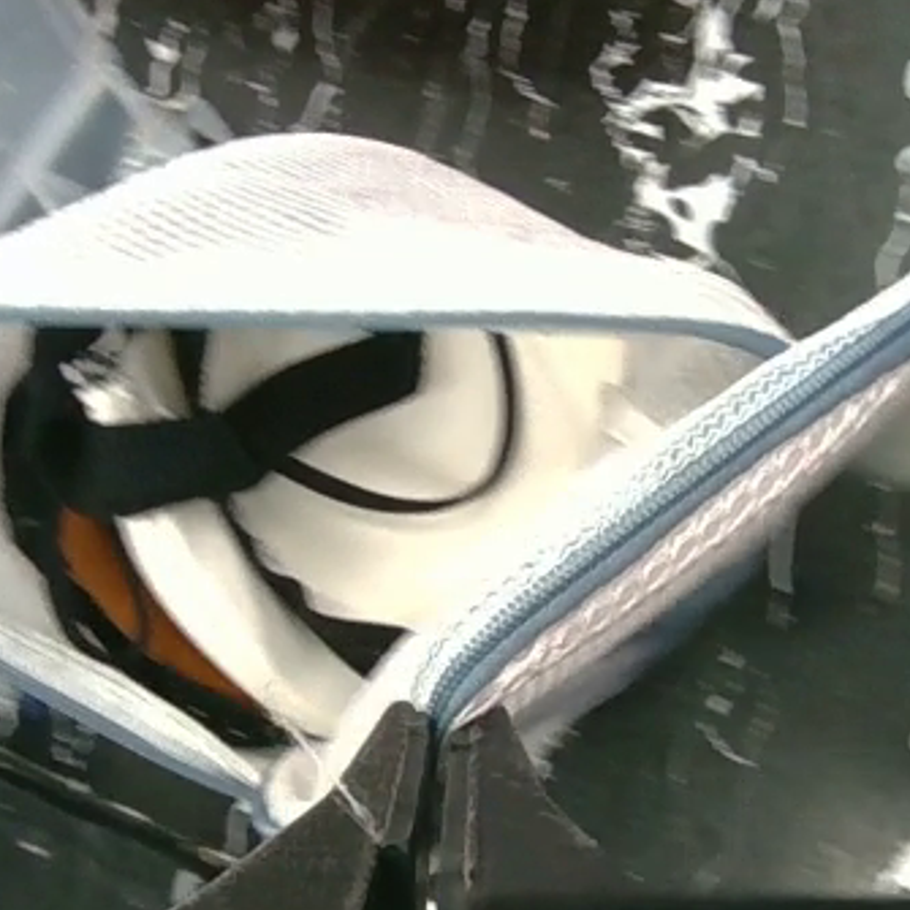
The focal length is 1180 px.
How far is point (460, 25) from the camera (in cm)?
38.4
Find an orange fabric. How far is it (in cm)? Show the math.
Position in the image: (99, 563)
Edges: (61, 514), (197, 683)
Size in the image = √((197 - 61)² + (683 - 514)²) = 217 px
Physical size ≈ 4.2 cm
Distance = focal length · physical size / size in the image = 1180 · 4.2 / 217 = 22.8 cm
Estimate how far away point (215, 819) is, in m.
0.410
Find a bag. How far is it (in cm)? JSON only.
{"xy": [153, 319], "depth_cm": 19.5}
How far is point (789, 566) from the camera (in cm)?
32.5
